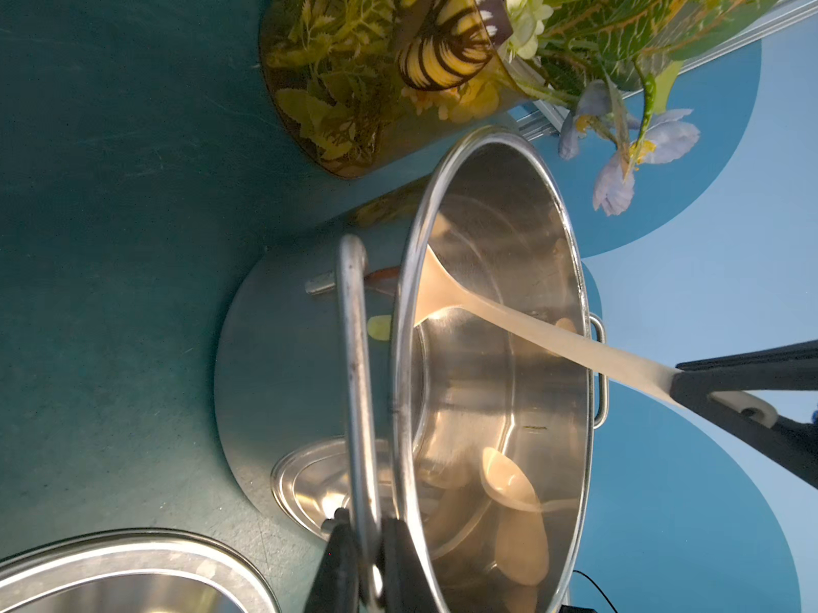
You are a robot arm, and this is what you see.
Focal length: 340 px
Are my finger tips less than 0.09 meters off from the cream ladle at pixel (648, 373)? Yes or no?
no

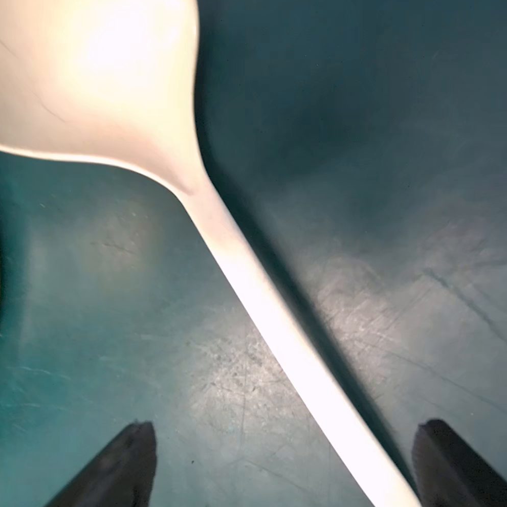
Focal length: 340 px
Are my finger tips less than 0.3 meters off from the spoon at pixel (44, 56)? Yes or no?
yes

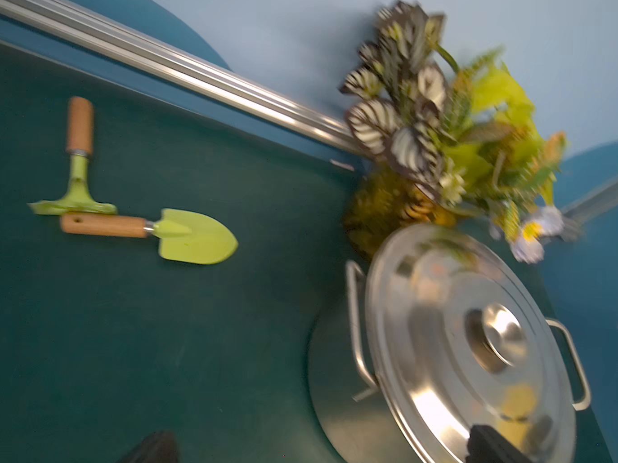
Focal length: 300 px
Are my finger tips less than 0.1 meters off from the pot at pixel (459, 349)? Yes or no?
no

